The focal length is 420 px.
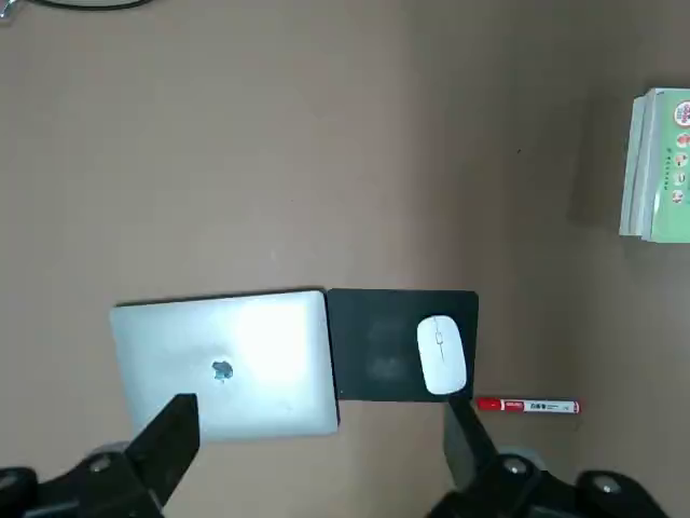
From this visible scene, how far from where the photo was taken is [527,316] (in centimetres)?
57.3

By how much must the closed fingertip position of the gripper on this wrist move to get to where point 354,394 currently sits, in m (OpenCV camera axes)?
(0.019, 0.135, 0.444)

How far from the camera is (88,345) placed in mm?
604

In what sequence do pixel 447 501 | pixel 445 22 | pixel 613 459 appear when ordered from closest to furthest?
pixel 447 501 < pixel 445 22 < pixel 613 459

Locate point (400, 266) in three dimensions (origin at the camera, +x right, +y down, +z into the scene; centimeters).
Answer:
(7.3, 0.1, 56.8)

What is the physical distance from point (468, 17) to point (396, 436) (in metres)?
0.57

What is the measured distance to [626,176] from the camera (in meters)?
0.53

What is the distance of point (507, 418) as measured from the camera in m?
0.60

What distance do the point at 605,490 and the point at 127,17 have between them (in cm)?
66.4

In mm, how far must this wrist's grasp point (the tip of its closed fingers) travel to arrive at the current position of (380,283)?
422

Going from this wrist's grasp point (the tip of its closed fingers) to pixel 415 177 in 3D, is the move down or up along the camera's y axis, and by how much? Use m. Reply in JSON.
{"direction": "up", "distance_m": 0.165}

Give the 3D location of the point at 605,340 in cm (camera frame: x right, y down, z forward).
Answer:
(35.7, 10.4, 57.4)

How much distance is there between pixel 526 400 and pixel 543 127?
371 millimetres

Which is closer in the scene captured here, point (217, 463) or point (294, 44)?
point (294, 44)

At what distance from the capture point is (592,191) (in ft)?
1.78

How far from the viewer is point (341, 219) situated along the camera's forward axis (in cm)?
56.1

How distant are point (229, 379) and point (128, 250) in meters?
0.23

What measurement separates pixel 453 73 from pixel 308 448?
0.56m

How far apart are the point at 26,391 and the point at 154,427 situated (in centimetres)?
67.6

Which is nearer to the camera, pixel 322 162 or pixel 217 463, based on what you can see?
pixel 322 162

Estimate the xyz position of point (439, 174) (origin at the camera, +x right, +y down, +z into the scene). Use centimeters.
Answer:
(12.1, -11.9, 54.7)

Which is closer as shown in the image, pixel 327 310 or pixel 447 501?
pixel 447 501

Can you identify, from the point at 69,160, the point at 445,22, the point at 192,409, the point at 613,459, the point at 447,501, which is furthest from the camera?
the point at 613,459

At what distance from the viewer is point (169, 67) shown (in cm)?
53.8

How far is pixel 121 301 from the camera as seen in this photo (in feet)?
1.94

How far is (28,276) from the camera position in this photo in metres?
0.59

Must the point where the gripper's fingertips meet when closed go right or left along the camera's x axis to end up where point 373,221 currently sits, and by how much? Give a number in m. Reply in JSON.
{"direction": "right", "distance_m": 0.044}
